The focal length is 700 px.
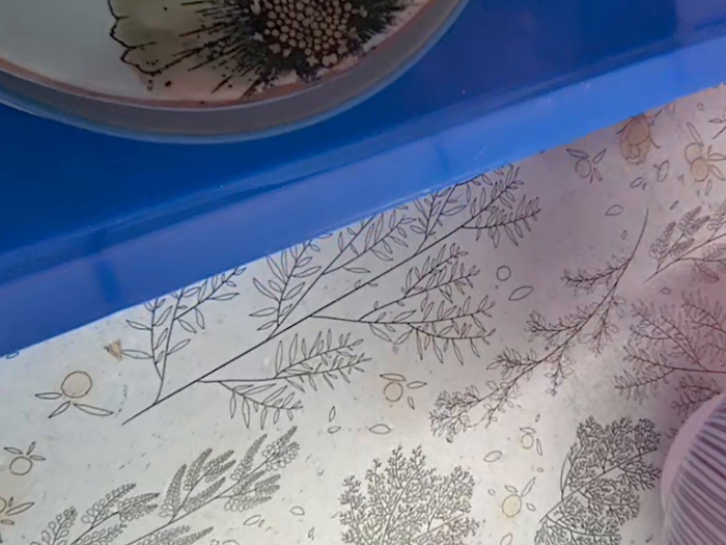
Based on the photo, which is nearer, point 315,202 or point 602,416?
point 315,202

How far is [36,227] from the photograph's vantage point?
0.727 feet

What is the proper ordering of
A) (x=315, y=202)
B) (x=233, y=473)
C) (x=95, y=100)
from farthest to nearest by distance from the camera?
(x=233, y=473)
(x=95, y=100)
(x=315, y=202)

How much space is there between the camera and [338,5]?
20.3 centimetres

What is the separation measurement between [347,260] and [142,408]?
0.272ft

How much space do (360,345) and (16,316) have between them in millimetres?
139

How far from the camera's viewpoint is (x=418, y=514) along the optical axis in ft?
0.90

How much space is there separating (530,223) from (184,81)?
0.488 feet

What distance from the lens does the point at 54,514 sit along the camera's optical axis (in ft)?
0.78

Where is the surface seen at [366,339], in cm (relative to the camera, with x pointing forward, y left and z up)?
(26.3, -0.3, -2.4)

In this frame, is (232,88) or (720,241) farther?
(720,241)

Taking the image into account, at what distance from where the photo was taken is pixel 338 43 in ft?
0.65

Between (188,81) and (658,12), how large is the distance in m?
0.20

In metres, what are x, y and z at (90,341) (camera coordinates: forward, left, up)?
(0.236, 0.086, -0.021)

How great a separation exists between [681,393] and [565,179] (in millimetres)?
113

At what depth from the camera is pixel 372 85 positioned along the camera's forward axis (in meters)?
0.20

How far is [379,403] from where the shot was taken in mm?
266

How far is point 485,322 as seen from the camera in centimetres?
27.7

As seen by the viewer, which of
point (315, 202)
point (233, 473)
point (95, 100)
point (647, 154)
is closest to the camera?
point (315, 202)

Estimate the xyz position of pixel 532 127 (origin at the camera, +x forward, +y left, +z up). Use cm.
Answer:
(16.7, -4.2, 3.3)

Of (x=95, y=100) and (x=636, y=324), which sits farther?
(x=636, y=324)

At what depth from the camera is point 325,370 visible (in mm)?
259

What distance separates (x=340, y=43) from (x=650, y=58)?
0.09m
